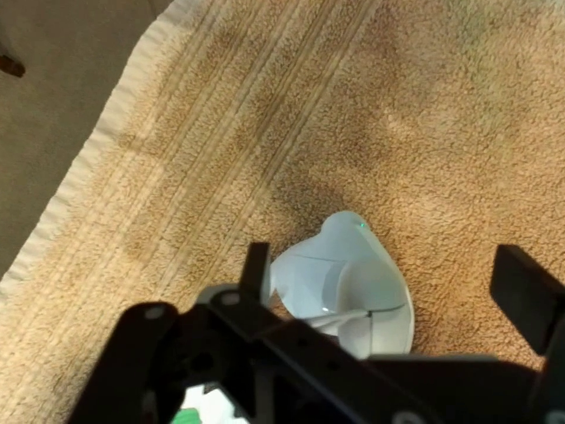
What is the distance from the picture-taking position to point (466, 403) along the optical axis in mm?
82

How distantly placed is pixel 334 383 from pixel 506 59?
10.13 inches

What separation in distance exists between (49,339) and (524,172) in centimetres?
30.5

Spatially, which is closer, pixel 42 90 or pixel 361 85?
pixel 361 85

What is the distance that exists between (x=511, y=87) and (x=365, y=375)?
0.812ft

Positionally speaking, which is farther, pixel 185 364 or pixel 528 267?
pixel 528 267

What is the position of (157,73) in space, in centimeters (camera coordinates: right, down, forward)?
(-7.4, -8.3, 26.1)

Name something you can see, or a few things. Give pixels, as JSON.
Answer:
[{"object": "white plastic ring-based controller", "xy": [354, 277]}]

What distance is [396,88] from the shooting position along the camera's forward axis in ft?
0.863

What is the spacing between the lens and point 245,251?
26.2 centimetres

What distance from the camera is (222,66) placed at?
26.3 centimetres

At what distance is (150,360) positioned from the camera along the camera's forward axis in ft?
0.303

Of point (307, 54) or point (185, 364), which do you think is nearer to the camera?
point (185, 364)

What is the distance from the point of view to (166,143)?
26.3cm

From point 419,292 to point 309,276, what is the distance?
0.084 meters

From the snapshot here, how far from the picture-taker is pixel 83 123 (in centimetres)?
101.5

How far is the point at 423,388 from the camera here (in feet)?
0.280

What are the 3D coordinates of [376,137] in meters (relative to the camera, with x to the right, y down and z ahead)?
(0.058, -0.046, 0.262)
